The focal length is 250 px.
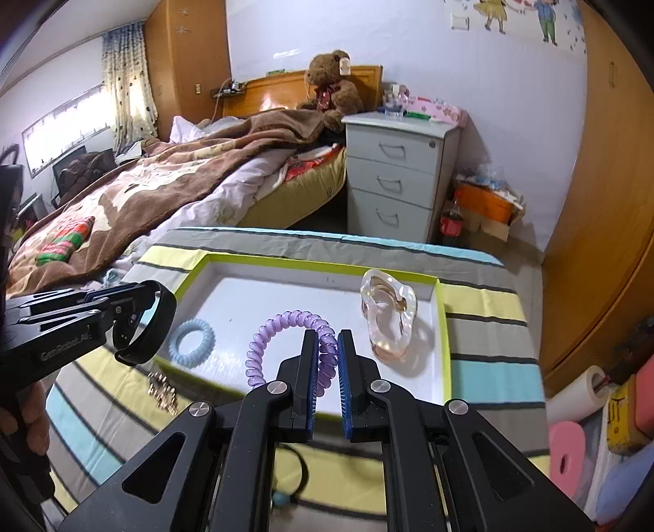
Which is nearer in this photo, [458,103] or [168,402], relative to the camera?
[168,402]

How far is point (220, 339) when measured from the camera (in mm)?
237

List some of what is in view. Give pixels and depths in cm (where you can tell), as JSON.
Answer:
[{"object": "glossy clear clip", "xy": [386, 323]}, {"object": "matte black band", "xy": [157, 327]}, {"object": "purple coil tie", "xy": [278, 327]}, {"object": "pale blue coil tie", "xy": [191, 342]}, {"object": "striped cloth", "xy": [482, 368], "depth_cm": 19.7}, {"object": "tray", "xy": [444, 327], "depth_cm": 20.2}]

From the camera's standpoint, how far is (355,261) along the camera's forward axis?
320 mm

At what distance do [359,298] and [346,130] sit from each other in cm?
83.8

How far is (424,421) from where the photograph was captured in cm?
6.0

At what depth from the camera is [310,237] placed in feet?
1.19

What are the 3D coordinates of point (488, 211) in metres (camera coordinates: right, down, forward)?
(0.713, -0.278, 0.907)

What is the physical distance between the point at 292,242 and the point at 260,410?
306 mm

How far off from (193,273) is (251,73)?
2059 mm

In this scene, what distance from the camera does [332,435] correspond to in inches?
6.68

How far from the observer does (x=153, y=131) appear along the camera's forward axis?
1833mm

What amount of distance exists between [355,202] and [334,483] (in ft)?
3.44

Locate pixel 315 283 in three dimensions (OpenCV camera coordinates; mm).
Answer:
(-11, 10, 285)

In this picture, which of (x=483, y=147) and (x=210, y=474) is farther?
(x=483, y=147)

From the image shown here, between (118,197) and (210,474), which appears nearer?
(210,474)

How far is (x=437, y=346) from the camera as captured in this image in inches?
8.27

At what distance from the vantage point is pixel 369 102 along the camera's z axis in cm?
104.5
